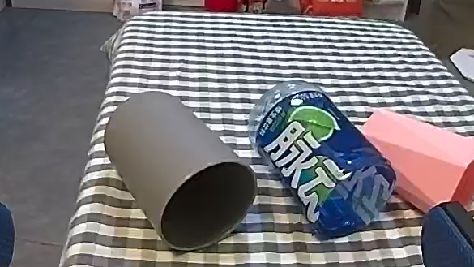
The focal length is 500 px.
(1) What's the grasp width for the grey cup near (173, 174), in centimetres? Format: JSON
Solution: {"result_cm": 6.6}
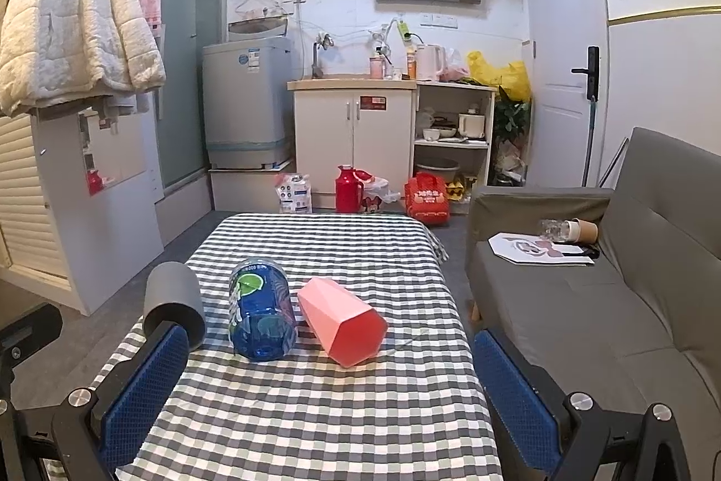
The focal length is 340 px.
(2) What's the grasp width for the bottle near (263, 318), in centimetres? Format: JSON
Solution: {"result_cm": 6.4}
